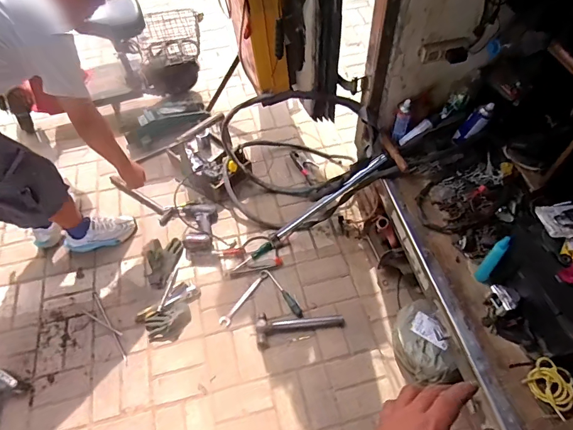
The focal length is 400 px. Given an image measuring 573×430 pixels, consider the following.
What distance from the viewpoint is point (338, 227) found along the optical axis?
1.67m

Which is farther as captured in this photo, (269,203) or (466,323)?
(269,203)

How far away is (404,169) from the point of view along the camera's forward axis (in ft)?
4.56

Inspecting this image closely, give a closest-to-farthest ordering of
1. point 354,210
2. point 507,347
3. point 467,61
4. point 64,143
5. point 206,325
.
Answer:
point 507,347 → point 467,61 → point 206,325 → point 354,210 → point 64,143

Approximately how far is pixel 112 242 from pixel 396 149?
117.7cm

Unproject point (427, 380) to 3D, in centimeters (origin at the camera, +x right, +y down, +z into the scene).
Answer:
(43.9, 51.6, 123.8)

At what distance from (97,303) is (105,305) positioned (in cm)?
3.8

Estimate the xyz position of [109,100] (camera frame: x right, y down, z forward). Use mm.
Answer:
(-870, -559, 1947)

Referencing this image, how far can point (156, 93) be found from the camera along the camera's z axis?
2070 millimetres

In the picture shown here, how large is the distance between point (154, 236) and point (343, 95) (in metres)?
0.95

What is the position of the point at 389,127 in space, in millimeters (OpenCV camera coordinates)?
(387, -328, 1486)

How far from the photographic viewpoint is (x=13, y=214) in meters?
1.25

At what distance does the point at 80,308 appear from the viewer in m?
1.50

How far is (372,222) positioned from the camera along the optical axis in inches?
58.63

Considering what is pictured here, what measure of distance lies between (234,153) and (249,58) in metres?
0.42

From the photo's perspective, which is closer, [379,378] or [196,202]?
[379,378]

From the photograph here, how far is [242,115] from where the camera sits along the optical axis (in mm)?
2088

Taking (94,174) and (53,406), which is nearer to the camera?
(53,406)

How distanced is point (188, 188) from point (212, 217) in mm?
212

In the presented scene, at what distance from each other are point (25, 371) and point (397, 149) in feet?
4.98

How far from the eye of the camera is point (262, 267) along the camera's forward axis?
1.58m

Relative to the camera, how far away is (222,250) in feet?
5.32

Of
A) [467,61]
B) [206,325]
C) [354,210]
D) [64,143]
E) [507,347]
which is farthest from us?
[64,143]
